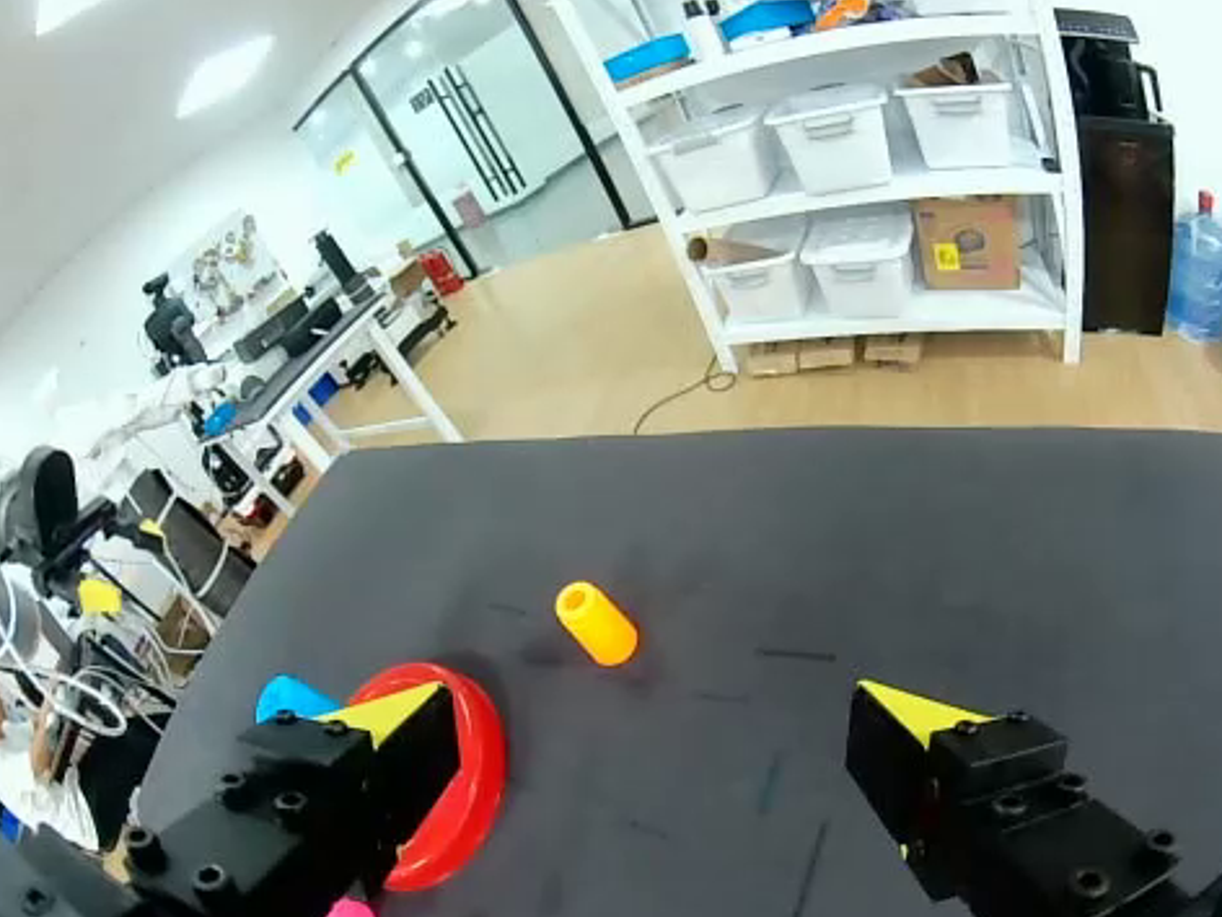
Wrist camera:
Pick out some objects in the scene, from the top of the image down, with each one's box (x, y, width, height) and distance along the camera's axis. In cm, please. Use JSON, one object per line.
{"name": "white plastic storage bin", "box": [896, 83, 116, 85], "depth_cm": 91.7}
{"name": "white plastic storage bin", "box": [764, 85, 129, 109], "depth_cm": 101.9}
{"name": "white plastic storage bin", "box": [650, 106, 127, 106], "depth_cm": 116.9}
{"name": "white metal shelf", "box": [676, 137, 385, 96], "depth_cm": 105.1}
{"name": "cardboard box", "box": [914, 197, 106, 93], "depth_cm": 120.9}
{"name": "white plastic storage bin", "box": [800, 205, 114, 114], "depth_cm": 126.2}
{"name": "white plastic storage bin", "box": [709, 215, 104, 109], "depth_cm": 146.4}
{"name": "white metal shelf", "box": [725, 262, 342, 83], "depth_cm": 120.0}
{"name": "cardboard box", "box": [862, 334, 62, 34], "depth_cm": 141.1}
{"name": "cardboard box", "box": [797, 337, 60, 33], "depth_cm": 155.4}
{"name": "cardboard box", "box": [743, 342, 57, 36], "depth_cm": 162.5}
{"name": "orange plastic cup", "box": [557, 583, 82, 83], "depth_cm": 30.3}
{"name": "red plate", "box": [350, 663, 157, 228], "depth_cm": 26.8}

